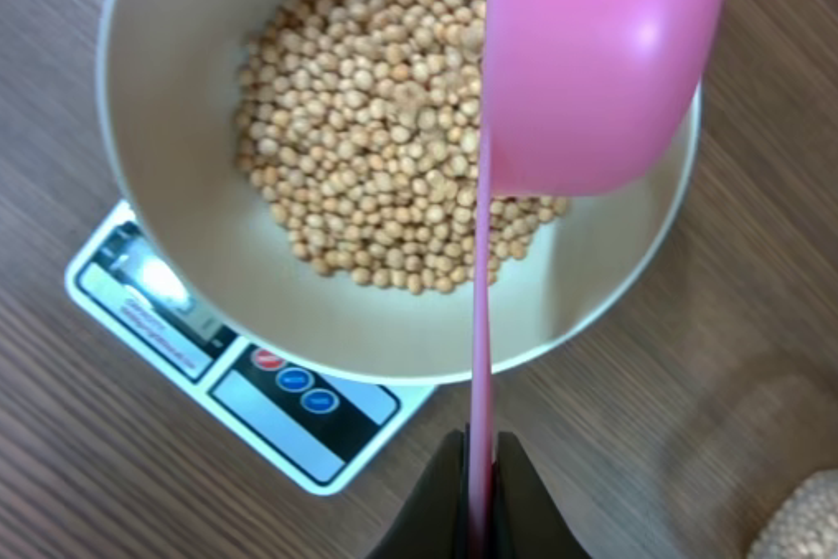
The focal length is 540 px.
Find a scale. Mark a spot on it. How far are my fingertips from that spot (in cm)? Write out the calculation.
Where the fingertips would meet: pixel (479, 457), depth ~ 9.5 cm
Scale: pixel (315, 419), depth ~ 23.4 cm
Forward = object depth - fingertip depth = 23.4 - 9.5 = 13.9 cm
Right of the fingertips ~ -7.2 cm
Down from the fingertips ~ 3.5 cm
Straight-line distance = sqrt(forward**2 + right**2 + down**2) = sqrt(13.9**2 + (-7.2)**2 + 3.5**2) = 16.0 cm
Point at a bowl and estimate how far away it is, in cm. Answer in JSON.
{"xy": [371, 335], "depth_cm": 17.8}
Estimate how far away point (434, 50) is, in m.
0.20
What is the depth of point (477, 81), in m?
0.20
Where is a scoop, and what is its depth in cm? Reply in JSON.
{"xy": [597, 30], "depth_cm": 9.6}
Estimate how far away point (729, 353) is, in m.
0.27
